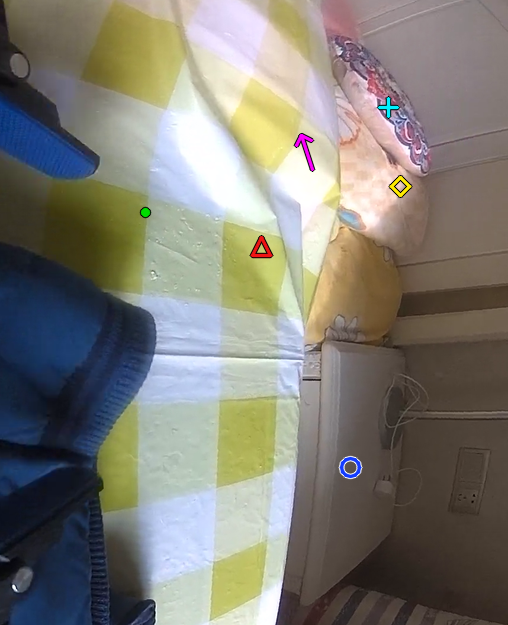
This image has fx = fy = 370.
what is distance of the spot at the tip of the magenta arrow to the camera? The spot at the tip of the magenta arrow sits about 26.5 cm away.
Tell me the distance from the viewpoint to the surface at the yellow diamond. Somewhere near 72.9 cm.
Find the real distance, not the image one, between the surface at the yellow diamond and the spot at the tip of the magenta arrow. About 56.3 cm.
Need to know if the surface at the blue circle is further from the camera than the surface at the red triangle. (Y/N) Y
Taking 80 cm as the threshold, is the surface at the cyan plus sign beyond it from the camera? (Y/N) N
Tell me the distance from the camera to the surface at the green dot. Roughly 19.2 cm.
